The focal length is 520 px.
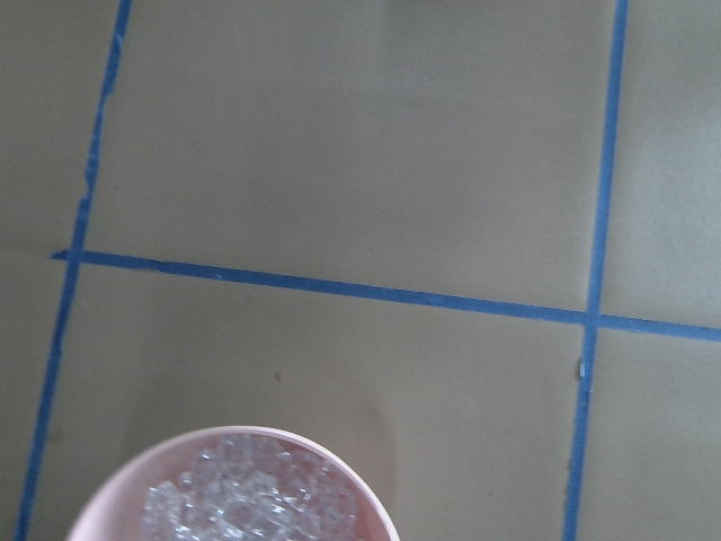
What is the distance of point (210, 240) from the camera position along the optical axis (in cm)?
41.0

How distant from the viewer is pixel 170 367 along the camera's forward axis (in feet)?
1.312

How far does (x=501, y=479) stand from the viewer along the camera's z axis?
39.6cm

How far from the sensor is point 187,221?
0.411m

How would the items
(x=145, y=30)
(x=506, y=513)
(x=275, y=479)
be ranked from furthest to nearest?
(x=145, y=30), (x=506, y=513), (x=275, y=479)

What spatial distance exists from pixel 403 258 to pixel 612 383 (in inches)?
7.41

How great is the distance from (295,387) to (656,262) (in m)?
0.300

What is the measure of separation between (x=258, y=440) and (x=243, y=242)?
0.150 m

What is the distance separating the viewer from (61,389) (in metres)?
0.398

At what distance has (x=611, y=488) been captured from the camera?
15.61 inches

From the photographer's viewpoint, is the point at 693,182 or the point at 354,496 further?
the point at 693,182

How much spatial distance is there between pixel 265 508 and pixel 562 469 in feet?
0.732

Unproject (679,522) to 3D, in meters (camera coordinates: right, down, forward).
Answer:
(0.243, 0.194, 0.395)

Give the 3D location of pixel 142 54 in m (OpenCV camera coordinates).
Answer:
(-0.179, -0.174, 0.424)

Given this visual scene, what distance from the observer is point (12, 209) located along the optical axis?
41.0cm

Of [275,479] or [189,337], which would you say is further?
[189,337]

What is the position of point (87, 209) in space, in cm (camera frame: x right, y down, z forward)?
(-21.7, -4.7, 41.1)

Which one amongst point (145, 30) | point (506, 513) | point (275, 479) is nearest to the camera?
point (275, 479)

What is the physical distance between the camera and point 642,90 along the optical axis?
1.394 ft

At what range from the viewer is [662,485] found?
0.397 meters

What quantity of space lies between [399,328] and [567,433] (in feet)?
0.496

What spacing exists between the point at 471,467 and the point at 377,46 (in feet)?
1.119

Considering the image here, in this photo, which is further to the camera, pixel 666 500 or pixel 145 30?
pixel 145 30
